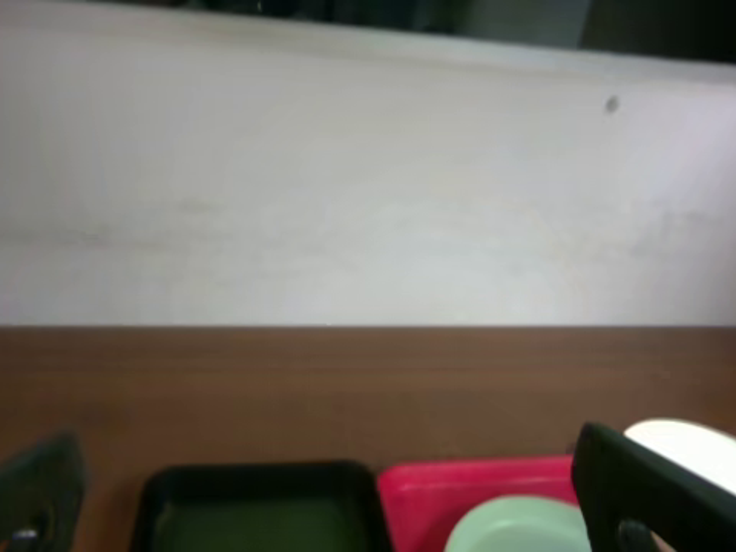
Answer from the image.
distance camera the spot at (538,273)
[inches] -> 30 inches
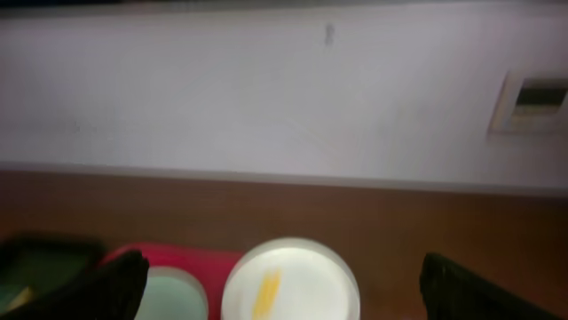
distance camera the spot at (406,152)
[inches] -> 26 inches
